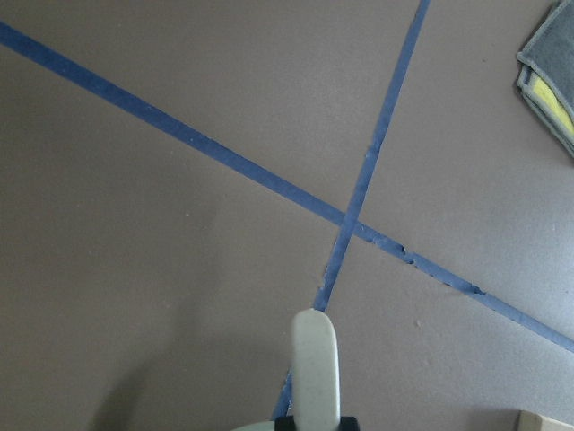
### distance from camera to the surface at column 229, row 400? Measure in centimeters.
That's 23.1cm.

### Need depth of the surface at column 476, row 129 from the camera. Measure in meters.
0.337m.

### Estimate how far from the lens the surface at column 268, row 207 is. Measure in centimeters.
It's roughly 25.1cm from the lens.

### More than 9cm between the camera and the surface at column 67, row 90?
yes

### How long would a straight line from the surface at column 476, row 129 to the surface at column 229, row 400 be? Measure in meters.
About 0.274m apart.

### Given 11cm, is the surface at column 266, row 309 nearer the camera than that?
no

